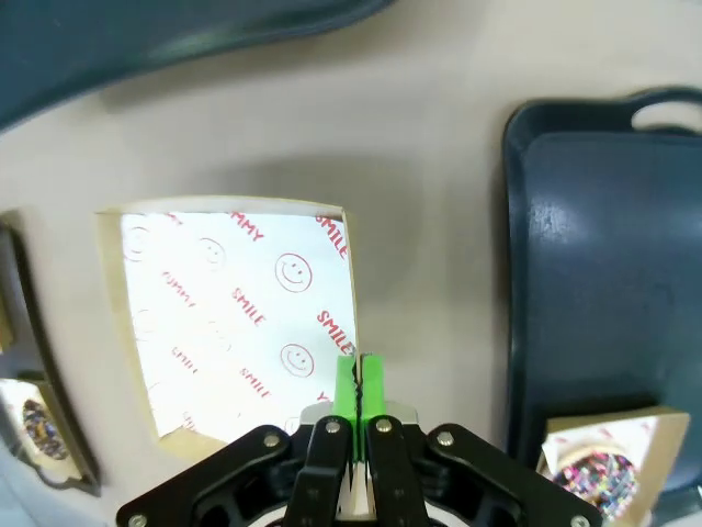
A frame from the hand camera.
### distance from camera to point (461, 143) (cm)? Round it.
25cm

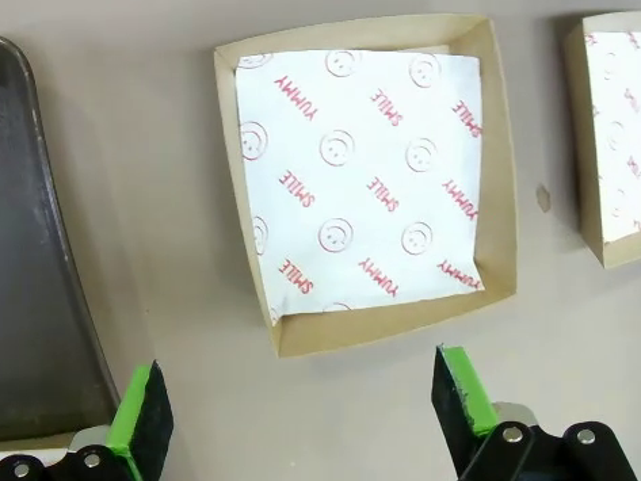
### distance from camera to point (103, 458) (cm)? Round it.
9cm

